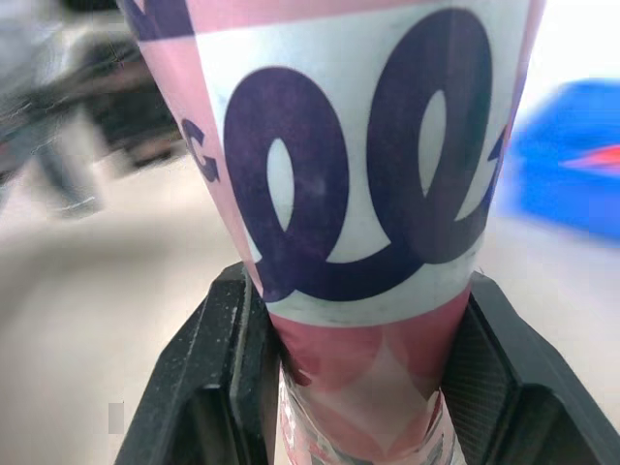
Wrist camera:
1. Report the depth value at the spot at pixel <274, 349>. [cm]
7 cm
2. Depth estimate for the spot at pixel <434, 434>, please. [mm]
80 mm
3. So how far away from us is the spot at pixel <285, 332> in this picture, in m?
0.06 m
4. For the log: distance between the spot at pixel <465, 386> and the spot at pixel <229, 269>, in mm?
48 mm
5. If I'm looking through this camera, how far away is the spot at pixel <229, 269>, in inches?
3 in
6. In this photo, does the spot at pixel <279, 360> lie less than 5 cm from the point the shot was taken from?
no
